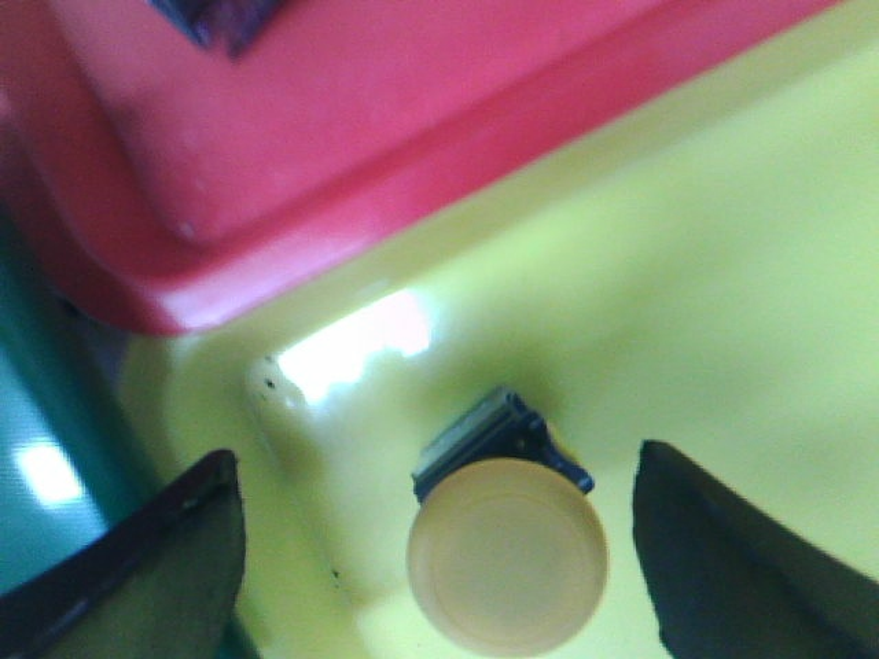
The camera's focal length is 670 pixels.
The yellow button is the target. How far do I shift sideways and vertically to align, in centimeters? 1.1 right, 1.8 down
How far is the red tray near x=276, y=124 laterally from where the fingertips are, in centimeters? 5.1 left
Where does the yellow tray near x=714, y=275 sit laterally compared with the fingertips, in centimeters? 7.7 right
The red tray near x=276, y=124 relative to the end effector axis, up/down, as seen from the wrist camera, in centimeters? 5.3 up
